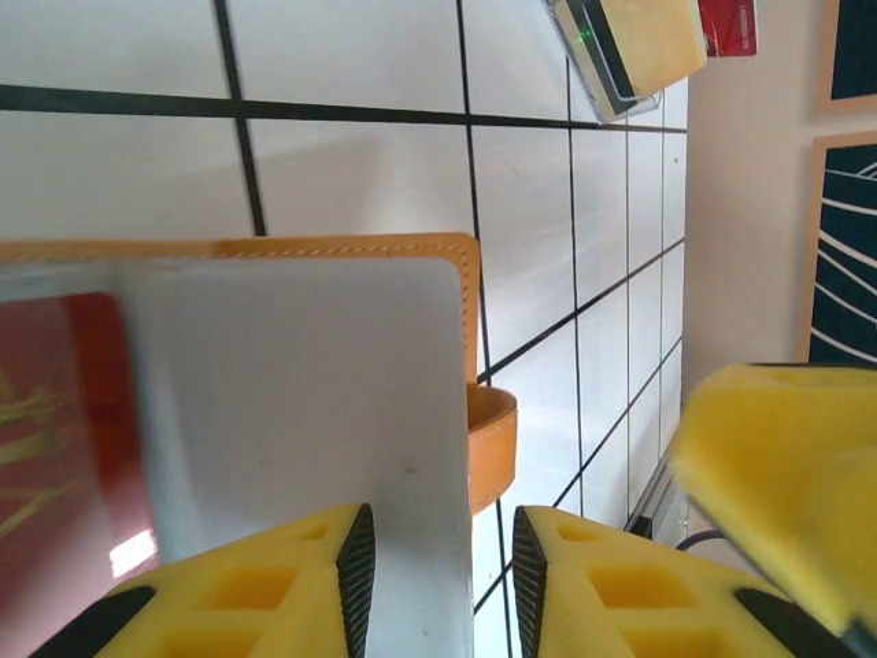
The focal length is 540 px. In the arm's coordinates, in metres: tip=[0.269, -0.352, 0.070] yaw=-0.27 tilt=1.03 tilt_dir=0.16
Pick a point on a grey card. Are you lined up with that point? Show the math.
Grey card: at (302, 398)
Going straight down, the gripper lands at: (444, 529)
Gap right in the picture ~ -0.012 m
Gap up in the picture ~ 0.022 m
Picture right, in the arm's axes = (cos(yaw), sin(yaw)) = (cos(-0.27), sin(-0.27)) = (0.964, -0.267)
Picture up, in the arm's axes = (-sin(yaw), cos(yaw)) = (0.267, 0.964)
Move = gap right * picture right + gap up * picture up = -0.012 * (0.964, -0.267) + 0.022 * (0.267, 0.964) = (-0.006, 0.024) m
Target = tip + move = (0.269, -0.352) + (-0.006, 0.024) = (0.263, -0.328) m
Distance to move = sqrt((-0.006)**2 + 0.024**2) = 0.025 m
Lined up (within 0.02 m)? 0.025 >= 0.02, so no
